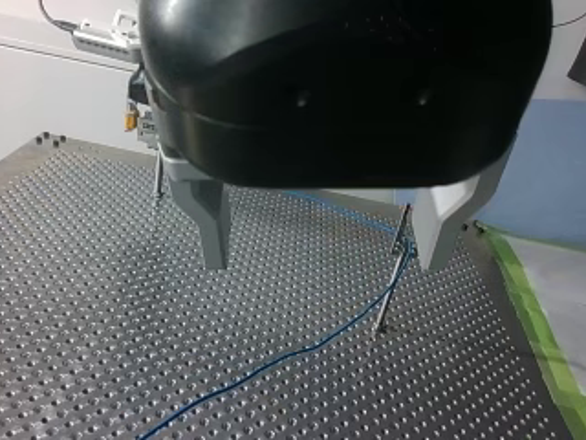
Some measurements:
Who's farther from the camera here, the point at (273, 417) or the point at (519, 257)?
the point at (519, 257)
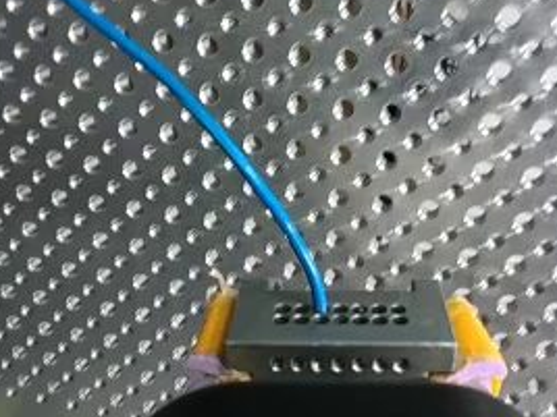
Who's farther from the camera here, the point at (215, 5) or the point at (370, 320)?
the point at (215, 5)
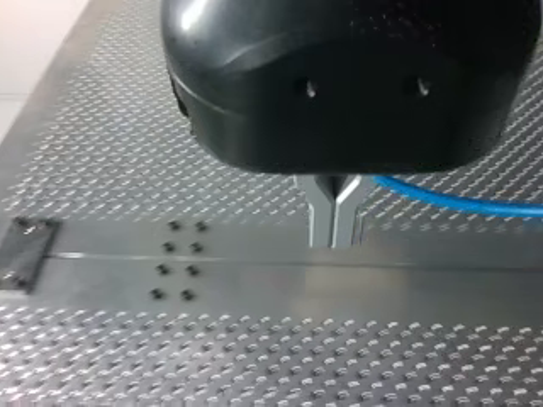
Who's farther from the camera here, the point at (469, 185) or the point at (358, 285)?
the point at (469, 185)
